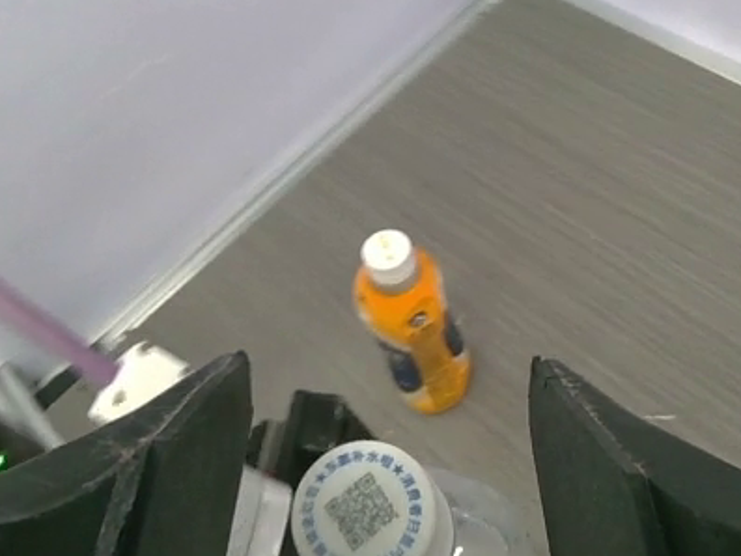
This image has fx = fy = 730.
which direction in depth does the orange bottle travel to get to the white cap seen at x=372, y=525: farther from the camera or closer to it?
closer

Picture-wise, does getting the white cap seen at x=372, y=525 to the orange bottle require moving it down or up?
up

